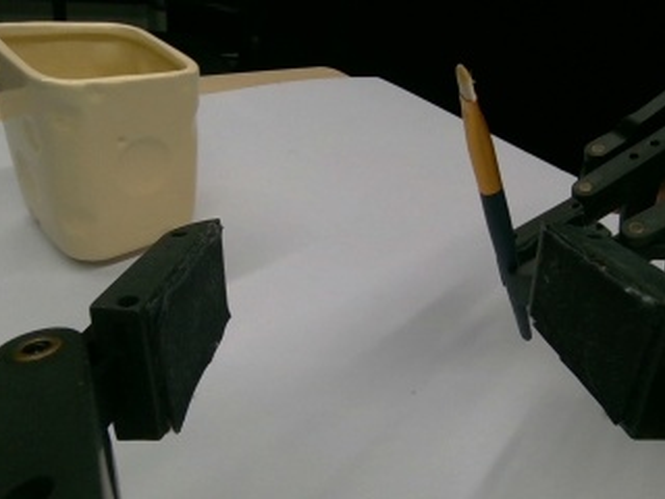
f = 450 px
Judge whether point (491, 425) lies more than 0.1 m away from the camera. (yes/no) yes
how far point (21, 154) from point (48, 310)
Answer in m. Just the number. 0.083
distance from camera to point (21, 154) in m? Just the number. 0.242
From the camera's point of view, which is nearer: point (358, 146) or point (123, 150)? point (123, 150)
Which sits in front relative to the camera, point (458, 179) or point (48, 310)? point (48, 310)
